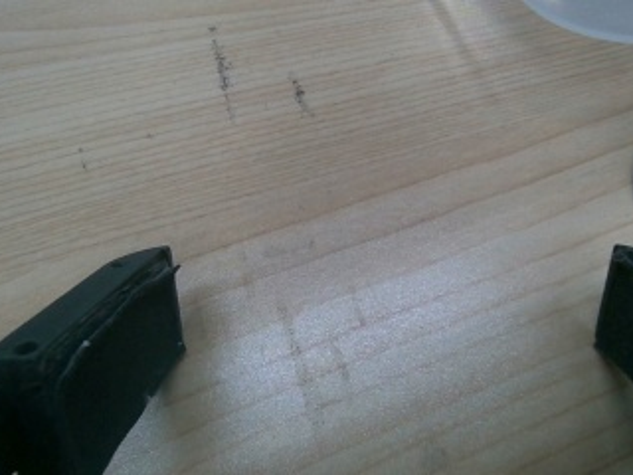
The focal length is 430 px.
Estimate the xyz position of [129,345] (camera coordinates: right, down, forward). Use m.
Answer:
(-0.031, 0.018, 0.072)

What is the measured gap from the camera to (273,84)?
0.134 meters

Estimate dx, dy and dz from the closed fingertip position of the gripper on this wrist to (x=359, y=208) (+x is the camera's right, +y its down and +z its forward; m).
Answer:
(-0.005, -0.015, 0.000)

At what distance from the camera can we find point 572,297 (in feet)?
0.323

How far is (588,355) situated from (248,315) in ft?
0.257

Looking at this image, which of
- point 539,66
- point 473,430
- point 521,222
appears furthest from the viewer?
point 539,66

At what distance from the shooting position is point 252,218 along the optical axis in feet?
0.372

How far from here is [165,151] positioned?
12.4 cm

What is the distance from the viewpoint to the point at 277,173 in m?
0.119

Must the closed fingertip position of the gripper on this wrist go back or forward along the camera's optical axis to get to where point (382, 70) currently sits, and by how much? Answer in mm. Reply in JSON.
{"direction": "forward", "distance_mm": 21}

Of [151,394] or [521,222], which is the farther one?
[521,222]

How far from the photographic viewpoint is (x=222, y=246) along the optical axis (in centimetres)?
11.0

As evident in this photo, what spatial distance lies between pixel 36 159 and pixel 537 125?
0.472ft

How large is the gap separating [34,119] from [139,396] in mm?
99

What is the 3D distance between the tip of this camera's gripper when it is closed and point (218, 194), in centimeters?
4.7

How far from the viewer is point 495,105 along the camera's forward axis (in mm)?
125

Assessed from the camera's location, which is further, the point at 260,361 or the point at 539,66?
the point at 539,66

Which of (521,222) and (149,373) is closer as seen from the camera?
(149,373)

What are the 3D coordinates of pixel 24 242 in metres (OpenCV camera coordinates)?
(-0.075, 0.001, 0.114)

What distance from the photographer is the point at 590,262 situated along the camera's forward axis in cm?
10.2

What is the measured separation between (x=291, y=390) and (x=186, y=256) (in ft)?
0.139

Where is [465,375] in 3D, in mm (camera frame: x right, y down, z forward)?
(33, 30, 93)

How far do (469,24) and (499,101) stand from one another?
3.4 cm

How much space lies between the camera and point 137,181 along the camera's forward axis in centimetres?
12.1

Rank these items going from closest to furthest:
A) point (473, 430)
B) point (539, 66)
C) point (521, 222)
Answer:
point (473, 430), point (521, 222), point (539, 66)

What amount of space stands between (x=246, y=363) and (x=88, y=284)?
0.038 m

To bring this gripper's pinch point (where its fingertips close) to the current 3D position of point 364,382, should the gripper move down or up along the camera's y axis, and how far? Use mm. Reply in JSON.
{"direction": "down", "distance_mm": 24}
